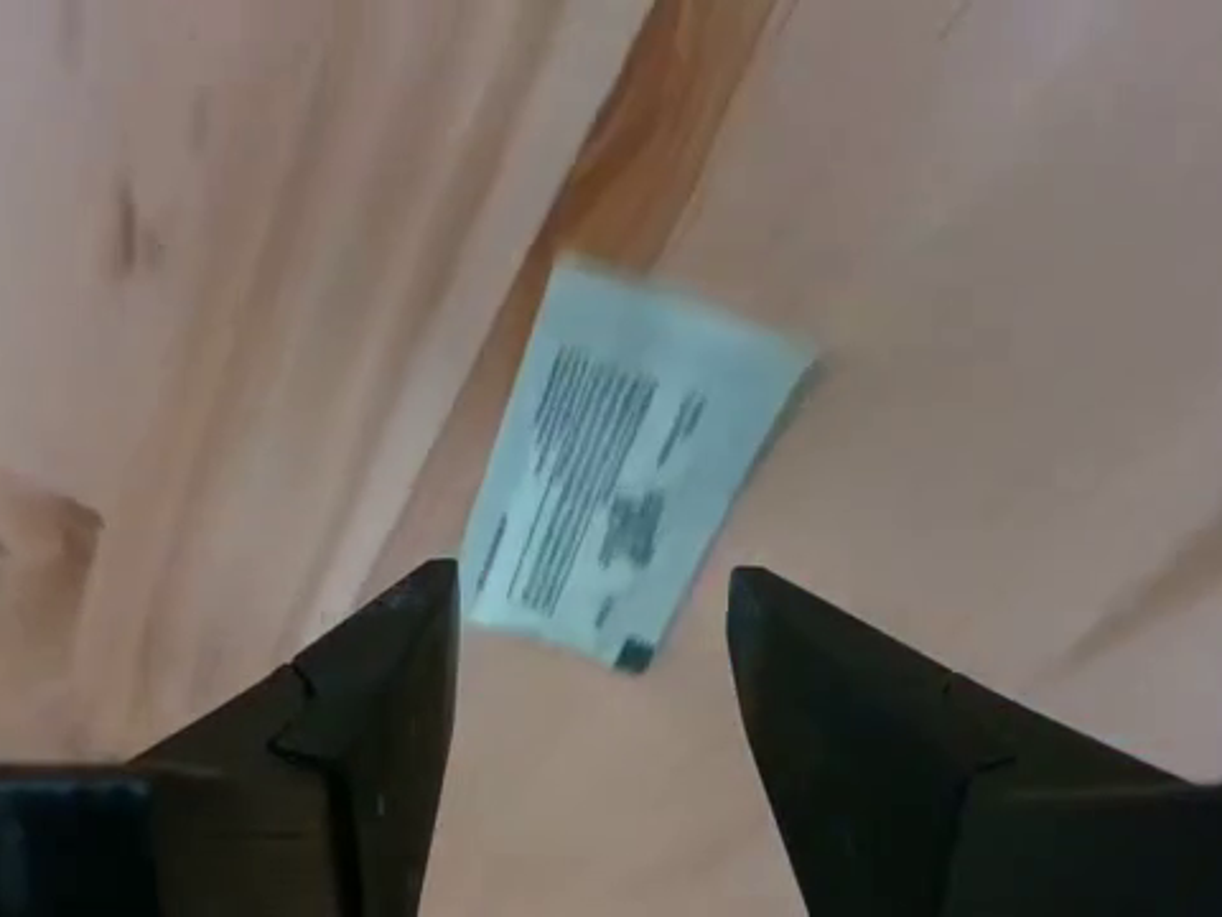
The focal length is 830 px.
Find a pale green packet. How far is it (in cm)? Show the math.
Position in the image: (658, 383)
Edges: (503, 433), (727, 510)
Size in the image = √((727 − 503)² + (510 − 433)²) = 237 px
Physical size ≈ 4.0 cm
Depth = focal length × physical size ÷ size in the image = 830 × 4.0 ÷ 237 = 14.0 cm
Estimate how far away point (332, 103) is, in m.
0.115
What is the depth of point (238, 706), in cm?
6.8
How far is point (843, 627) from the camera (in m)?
0.086
